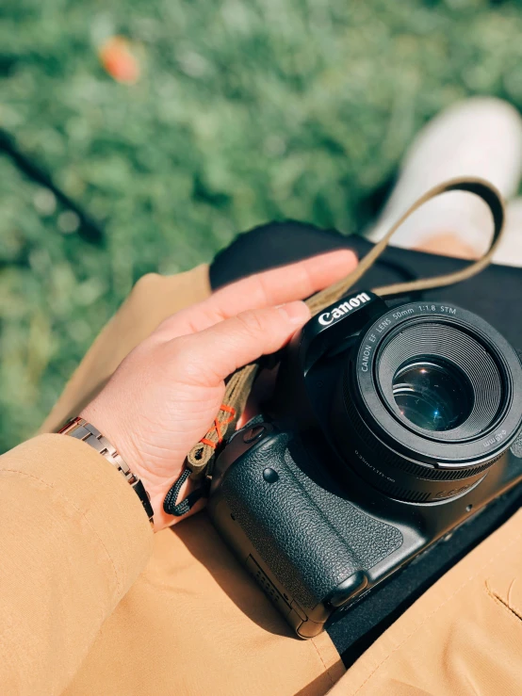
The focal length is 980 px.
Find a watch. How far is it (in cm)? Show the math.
Position in the image: (109, 455)
Edges: (73, 418), (153, 527)
Size in the image = √((153 − 73)² + (527 − 418)²) = 135 px
Real size ≈ 5.6 cm
Depth = focal length × real size / size in the image = 980 × 5.6 / 135 = 40.7 cm
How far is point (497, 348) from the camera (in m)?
0.383
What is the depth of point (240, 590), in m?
0.398
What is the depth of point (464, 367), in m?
0.392
